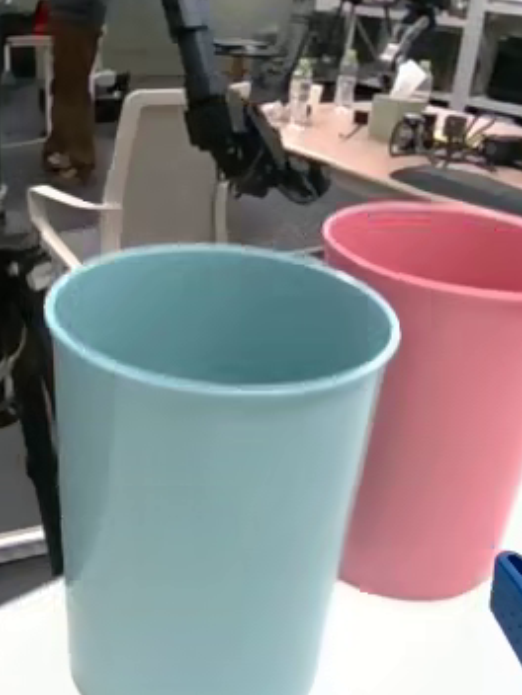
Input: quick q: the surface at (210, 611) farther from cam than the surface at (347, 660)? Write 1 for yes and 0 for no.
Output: 0
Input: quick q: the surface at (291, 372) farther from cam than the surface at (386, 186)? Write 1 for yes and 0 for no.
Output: 0
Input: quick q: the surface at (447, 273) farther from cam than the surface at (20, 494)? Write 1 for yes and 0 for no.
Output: 0
